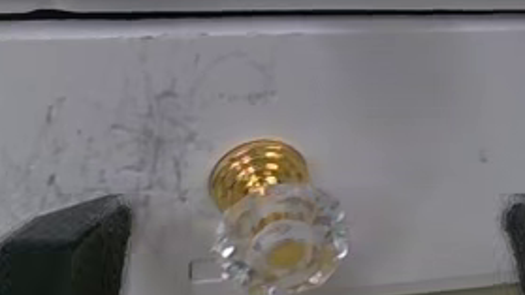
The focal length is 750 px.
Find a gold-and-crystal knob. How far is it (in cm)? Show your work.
Position in the image: (283, 233)
Opposite edges: (251, 141), (297, 292)
Size in pixels = sqrt((297 - 251)^2 + (292 - 141)^2) = 158 px
Actual size ≈ 2.2 cm
Distance = focal length * actual size / size in pixels = 750 * 2.2 / 158 = 10.4 cm
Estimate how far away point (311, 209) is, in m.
0.10
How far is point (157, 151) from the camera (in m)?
0.10
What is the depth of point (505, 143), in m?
0.11
